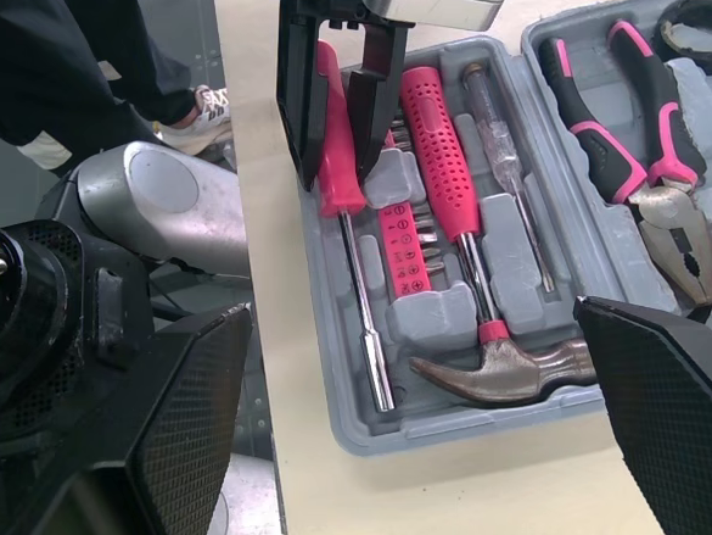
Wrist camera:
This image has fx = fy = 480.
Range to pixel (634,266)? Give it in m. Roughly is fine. 0.20m
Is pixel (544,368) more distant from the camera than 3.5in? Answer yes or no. yes
